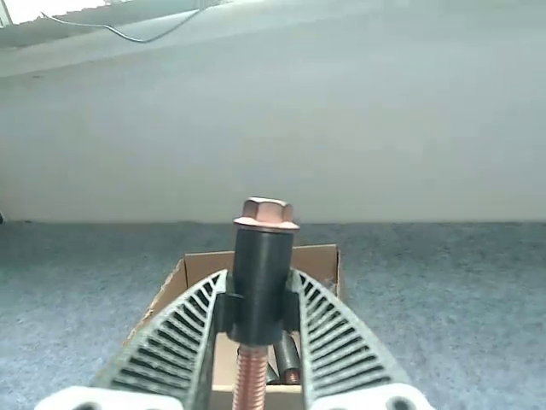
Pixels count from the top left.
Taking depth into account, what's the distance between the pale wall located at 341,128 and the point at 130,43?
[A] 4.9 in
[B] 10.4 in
[B] 10.4 in
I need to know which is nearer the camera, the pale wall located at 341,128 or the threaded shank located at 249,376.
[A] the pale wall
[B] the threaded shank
[B] the threaded shank
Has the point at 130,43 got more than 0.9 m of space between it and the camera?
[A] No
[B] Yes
[A] No
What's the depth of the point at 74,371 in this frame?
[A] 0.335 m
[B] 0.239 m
[A] 0.335 m
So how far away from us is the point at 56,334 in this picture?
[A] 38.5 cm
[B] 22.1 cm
[A] 38.5 cm
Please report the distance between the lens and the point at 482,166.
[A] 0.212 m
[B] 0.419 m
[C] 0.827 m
[B] 0.419 m
